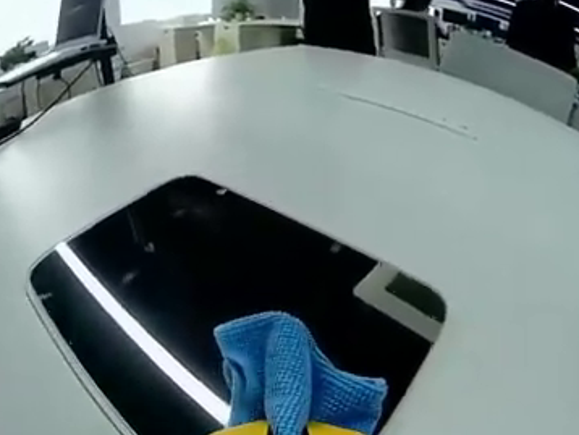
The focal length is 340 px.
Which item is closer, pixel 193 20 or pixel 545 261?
pixel 545 261

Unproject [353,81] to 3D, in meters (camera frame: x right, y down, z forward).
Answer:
(0.129, -0.276, 0.641)

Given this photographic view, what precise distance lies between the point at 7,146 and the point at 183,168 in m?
0.402

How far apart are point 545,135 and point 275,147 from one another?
59.9cm

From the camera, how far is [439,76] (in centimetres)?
86.9

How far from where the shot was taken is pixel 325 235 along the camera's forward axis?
216 mm

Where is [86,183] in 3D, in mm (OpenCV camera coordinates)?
(-193, -39, 285)

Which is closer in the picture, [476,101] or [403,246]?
[403,246]

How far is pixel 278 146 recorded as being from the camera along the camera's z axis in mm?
343

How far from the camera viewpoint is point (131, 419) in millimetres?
112

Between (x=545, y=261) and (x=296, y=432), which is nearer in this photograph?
(x=296, y=432)

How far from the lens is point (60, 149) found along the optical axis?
0.367 meters

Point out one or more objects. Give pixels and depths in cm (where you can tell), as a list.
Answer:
- dark rectangular mirror (217,274)
- blue cleaning cloth (291,380): 10.4 cm

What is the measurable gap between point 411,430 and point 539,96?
3.534ft

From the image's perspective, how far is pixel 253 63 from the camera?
785mm

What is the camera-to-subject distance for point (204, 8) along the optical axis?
433.9 centimetres

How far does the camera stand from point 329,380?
0.110m

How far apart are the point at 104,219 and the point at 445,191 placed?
0.286 m
